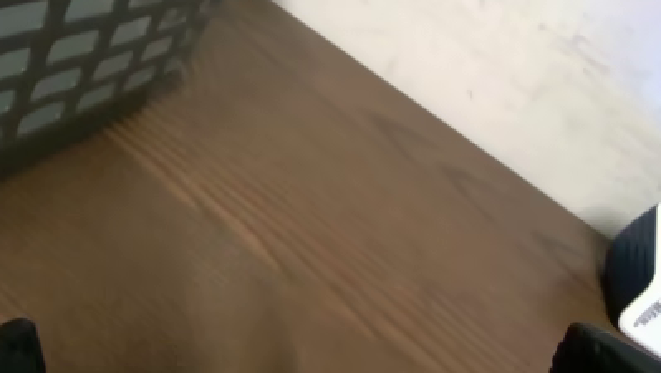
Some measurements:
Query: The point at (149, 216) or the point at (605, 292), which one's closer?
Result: point at (149, 216)
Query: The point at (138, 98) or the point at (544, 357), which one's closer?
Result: point at (138, 98)
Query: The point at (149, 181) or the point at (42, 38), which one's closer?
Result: point at (42, 38)
